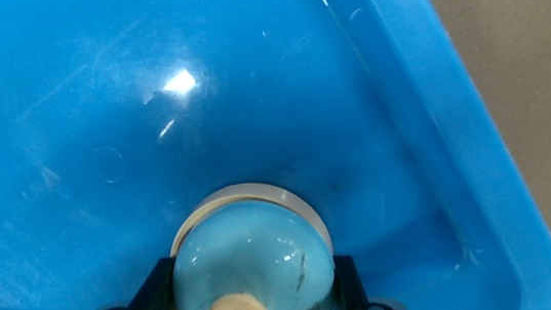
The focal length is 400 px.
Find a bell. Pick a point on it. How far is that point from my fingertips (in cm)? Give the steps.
Where the fingertips would meet: pixel (255, 273), depth ≈ 16.4 cm
Bell: pixel (253, 286), depth ≈ 12.7 cm
Forward = object depth − fingertip depth = 12.7 − 16.4 = -3.7 cm
Right of the fingertips ≈ 0.2 cm
Down from the fingertips ≈ -0.9 cm
Total distance = √(forward² + right² + down²) = √((-3.7)² + 0.2² + (-0.9)²) = 3.8 cm
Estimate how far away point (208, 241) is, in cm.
13.3
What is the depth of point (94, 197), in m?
0.18
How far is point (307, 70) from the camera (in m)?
0.15
